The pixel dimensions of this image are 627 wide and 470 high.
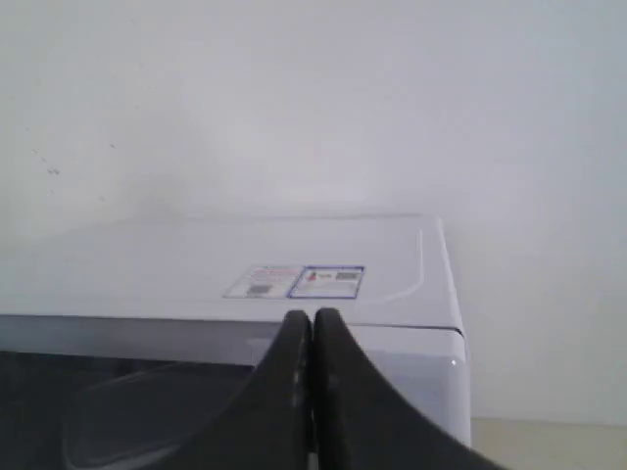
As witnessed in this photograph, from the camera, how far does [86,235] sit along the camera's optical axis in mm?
557

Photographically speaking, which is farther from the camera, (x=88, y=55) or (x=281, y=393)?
(x=88, y=55)

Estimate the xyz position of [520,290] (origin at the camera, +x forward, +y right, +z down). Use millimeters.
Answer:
(539, 231, 84)

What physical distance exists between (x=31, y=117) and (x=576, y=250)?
675mm

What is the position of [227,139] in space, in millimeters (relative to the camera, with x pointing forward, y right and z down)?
(574, -100, -89)

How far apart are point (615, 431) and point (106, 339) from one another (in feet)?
1.832

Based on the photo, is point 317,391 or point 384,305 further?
point 384,305

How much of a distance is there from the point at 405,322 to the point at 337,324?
0.560 feet

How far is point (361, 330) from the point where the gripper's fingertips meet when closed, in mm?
149

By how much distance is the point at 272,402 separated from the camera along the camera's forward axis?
76 millimetres

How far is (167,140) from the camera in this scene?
0.595 m

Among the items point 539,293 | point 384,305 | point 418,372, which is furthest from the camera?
point 539,293

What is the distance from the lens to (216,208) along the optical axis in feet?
1.982

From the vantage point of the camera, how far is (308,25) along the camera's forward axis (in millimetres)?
513

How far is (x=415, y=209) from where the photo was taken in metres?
0.541

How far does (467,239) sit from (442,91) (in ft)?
0.536

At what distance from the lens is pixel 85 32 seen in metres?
0.580

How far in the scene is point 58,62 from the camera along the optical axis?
0.603 meters

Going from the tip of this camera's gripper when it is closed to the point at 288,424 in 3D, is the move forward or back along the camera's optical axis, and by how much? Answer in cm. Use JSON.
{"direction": "back", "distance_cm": 5.0}

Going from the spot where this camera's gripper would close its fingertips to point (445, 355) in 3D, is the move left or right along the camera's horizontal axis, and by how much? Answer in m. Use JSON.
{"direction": "right", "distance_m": 0.066}

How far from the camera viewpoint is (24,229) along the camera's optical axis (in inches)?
27.07

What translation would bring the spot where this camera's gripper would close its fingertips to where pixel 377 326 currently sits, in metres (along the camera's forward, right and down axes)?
(0.147, 0.037, 0.030)

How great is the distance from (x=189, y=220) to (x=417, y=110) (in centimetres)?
30.2

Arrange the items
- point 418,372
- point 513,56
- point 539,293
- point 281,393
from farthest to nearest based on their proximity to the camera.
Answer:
point 539,293
point 513,56
point 418,372
point 281,393

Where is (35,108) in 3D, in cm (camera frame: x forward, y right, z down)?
(63.0, -35.7, -13.8)

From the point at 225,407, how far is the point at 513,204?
0.496m

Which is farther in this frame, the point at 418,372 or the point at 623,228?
the point at 623,228
